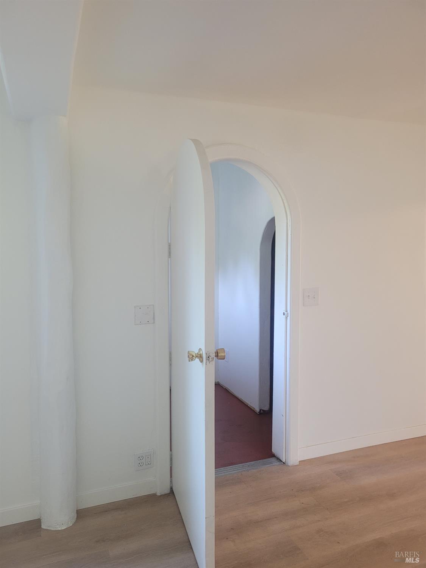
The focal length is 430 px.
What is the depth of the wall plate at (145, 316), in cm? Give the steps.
Endpoints: (133, 314), (154, 314)
True span ≈ 12.1 cm
Span in pixels = 154 − 133 = 21 px
Depth = focal length × true span ÷ span in pixels = 430 × 12.1 ÷ 21 = 247.8 cm
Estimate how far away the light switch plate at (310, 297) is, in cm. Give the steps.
Endpoints: (310, 288), (310, 306)
True span ≈ 12.8 cm
Span in pixels = 306 − 288 = 18 px
Depth = focal length × true span ÷ span in pixels = 430 × 12.8 ÷ 18 = 305.8 cm
